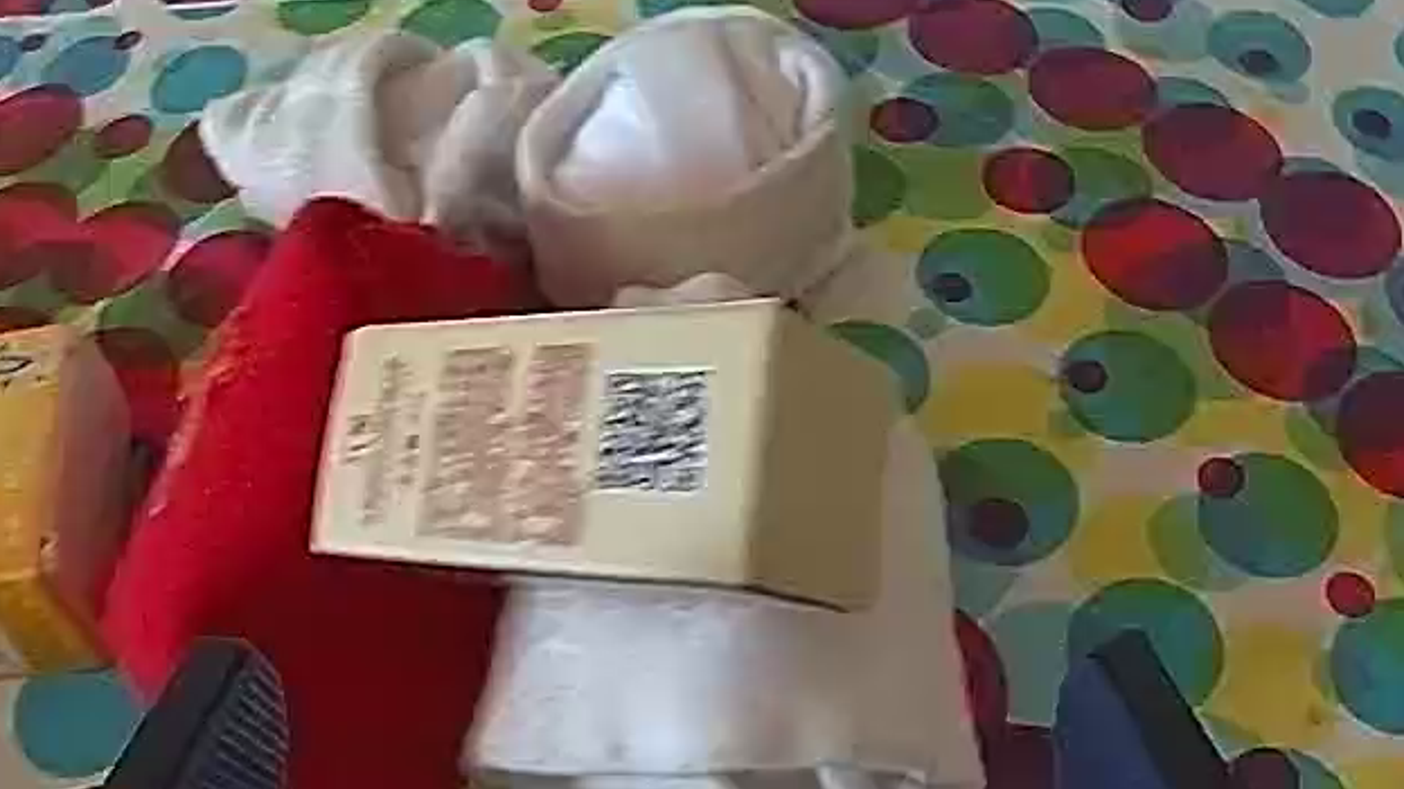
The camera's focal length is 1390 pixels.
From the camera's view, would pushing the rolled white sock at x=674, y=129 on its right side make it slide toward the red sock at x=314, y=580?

Yes

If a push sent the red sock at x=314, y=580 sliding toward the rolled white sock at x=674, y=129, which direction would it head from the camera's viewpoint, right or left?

Right

